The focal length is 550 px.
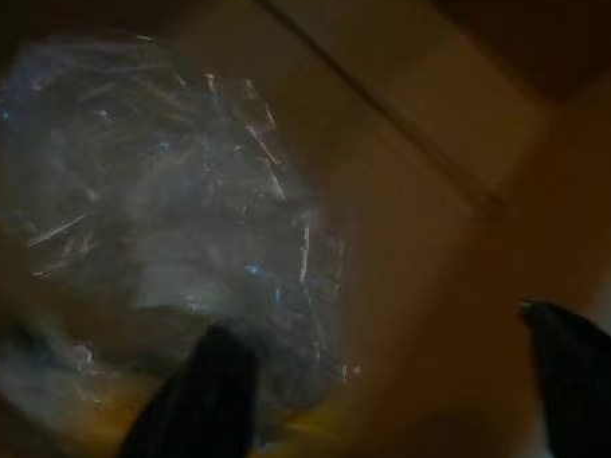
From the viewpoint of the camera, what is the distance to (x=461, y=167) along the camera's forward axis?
43.5 centimetres

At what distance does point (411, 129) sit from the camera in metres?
0.430

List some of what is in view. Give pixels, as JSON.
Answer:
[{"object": "wrapper", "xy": [151, 196]}]

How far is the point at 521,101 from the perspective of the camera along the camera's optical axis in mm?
480

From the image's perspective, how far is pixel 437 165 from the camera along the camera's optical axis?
1.404ft

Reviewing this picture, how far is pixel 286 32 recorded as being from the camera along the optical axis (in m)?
0.418

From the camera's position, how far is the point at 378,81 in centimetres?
43.3

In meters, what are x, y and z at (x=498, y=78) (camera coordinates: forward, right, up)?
(0.479, 0.172, 0.134)

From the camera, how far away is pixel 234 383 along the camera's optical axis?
0.089 meters

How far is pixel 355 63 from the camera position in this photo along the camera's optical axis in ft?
1.412

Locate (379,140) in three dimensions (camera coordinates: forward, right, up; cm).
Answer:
(41.6, 5.6, 6.7)
